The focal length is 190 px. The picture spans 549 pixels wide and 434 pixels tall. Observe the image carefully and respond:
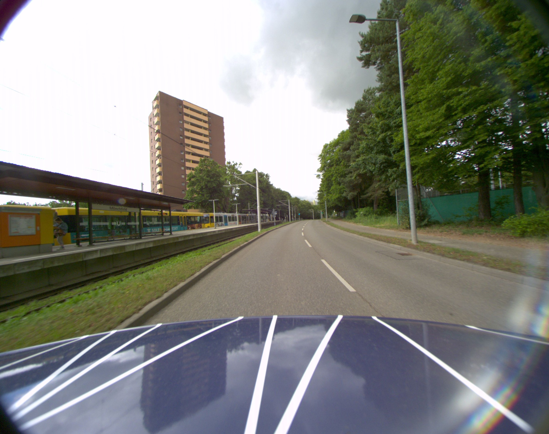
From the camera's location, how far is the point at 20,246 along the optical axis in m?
7.86

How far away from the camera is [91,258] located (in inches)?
308

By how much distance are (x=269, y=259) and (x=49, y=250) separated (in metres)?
10.1

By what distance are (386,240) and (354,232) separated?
455cm

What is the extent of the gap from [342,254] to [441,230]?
7.65 metres

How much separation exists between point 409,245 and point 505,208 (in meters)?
8.55

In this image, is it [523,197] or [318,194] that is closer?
[523,197]

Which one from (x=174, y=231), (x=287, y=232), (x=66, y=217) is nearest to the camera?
(x=66, y=217)

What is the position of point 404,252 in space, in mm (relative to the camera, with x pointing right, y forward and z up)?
(5138, 7707, -1324)

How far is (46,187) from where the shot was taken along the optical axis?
800 centimetres

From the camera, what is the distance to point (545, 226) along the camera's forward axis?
261 inches

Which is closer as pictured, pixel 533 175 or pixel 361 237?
pixel 533 175

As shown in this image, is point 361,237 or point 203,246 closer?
point 361,237

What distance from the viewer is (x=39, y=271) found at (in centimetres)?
625

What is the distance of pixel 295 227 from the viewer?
26.9m

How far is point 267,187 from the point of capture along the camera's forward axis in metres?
78.4

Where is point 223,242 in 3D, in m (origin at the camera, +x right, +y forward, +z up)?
(-5.09, 18.75, -2.29)

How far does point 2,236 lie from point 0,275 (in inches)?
136

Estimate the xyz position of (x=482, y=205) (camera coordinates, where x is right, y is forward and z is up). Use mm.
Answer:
(11814, 11018, 776)

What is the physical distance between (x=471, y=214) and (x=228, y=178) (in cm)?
4659

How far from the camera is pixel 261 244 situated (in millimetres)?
12183

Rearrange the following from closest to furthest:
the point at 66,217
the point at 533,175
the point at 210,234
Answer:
the point at 533,175
the point at 66,217
the point at 210,234

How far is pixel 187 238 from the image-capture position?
1447 cm
